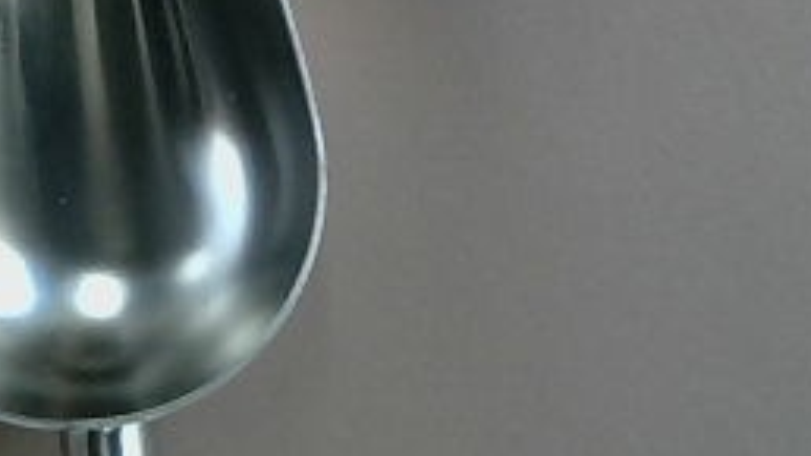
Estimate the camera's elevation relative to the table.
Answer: 32.7 cm
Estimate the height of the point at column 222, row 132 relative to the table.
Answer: 2.0 cm
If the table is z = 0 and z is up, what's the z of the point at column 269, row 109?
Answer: 2.2 cm
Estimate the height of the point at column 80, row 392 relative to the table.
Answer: 3.8 cm
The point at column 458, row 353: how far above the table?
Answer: 0.0 cm
